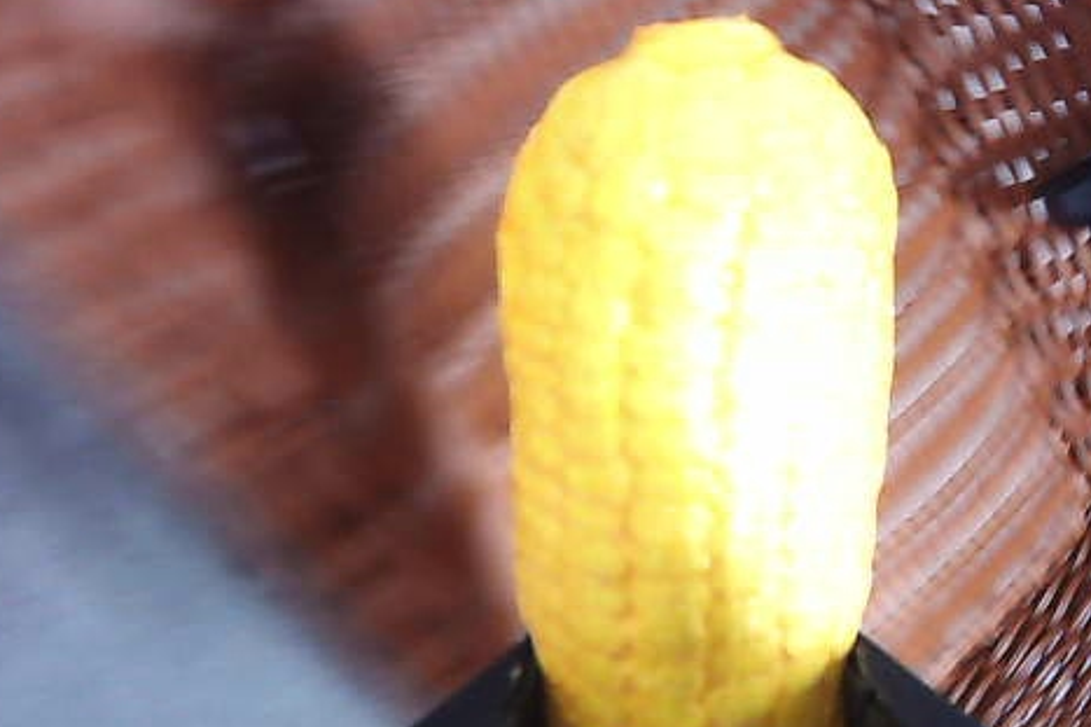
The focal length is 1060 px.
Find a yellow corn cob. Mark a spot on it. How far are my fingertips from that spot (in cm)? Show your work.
Where the fingertips would meet: at (692, 671), depth ≈ 13.3 cm
Yellow corn cob: at (699, 223), depth ≈ 13.3 cm
Forward = object depth - fingertip depth = 13.3 - 13.3 = 0.0 cm
Right of the fingertips ≈ 0.1 cm
Down from the fingertips ≈ -5.6 cm
Distance = √(forward² + right² + down²) = √(0.0² + 0.1² + (-5.6)²) = 5.6 cm
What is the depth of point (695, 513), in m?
0.14
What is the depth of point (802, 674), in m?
0.15
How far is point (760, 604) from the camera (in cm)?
14.9
